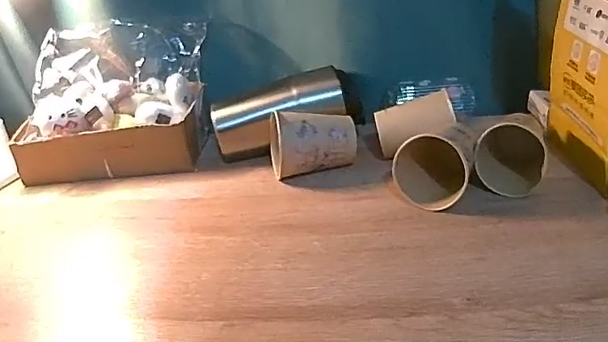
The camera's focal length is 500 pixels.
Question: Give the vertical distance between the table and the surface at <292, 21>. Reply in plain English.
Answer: It's 13.5 centimetres up.

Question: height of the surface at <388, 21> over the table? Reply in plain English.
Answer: It's 13.1 centimetres up.

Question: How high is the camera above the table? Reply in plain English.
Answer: It's 26.0 centimetres up.

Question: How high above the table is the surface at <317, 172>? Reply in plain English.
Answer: Its height is 0.0 centimetres.

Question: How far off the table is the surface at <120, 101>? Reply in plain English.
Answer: Its height is 8.6 centimetres.

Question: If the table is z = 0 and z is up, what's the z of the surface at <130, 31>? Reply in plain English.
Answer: Its height is 15.9 centimetres.

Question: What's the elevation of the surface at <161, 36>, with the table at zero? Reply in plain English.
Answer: It's 14.3 centimetres up.

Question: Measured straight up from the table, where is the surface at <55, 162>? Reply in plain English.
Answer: Its height is 3.6 centimetres.

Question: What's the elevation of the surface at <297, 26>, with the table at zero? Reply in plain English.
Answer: Its height is 12.8 centimetres.

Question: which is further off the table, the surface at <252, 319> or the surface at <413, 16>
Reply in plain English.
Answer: The surface at <413, 16> is higher.

